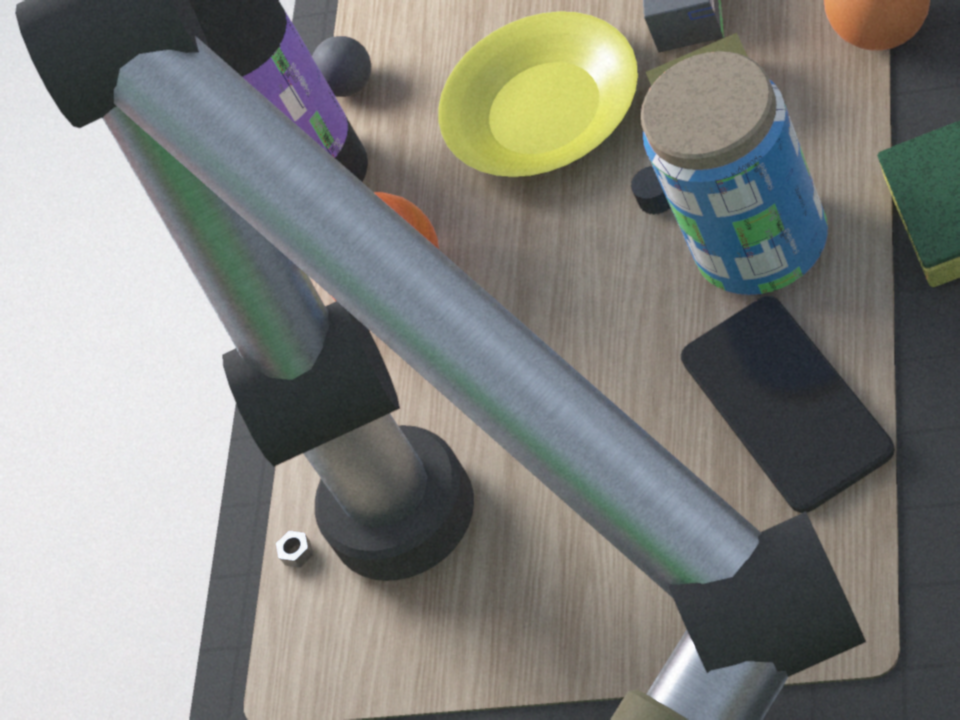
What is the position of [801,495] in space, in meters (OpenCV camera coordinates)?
(0.189, 0.080, 1.546)

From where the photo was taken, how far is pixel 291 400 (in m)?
1.483

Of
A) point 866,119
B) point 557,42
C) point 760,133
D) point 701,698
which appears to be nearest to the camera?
point 701,698

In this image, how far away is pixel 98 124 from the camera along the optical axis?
2.966 m

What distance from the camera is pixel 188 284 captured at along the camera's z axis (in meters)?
2.788

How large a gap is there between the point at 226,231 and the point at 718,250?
335 millimetres

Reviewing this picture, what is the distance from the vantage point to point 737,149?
1533mm

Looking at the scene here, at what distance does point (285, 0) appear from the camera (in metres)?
2.979

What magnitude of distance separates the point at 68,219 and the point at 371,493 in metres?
1.406

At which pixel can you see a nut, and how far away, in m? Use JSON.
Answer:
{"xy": [289, 544], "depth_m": 1.651}

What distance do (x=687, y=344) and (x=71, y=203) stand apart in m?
1.412

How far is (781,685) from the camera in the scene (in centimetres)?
133.0

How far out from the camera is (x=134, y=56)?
136.1cm

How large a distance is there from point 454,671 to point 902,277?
368mm

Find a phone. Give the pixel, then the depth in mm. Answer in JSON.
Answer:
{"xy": [787, 404], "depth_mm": 1584}

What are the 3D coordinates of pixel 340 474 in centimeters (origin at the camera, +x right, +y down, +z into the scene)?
(-8.2, 6.7, 154.8)

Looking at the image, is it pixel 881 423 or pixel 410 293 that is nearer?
pixel 410 293

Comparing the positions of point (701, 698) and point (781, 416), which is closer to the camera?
point (701, 698)

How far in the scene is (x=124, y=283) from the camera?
281.8 cm
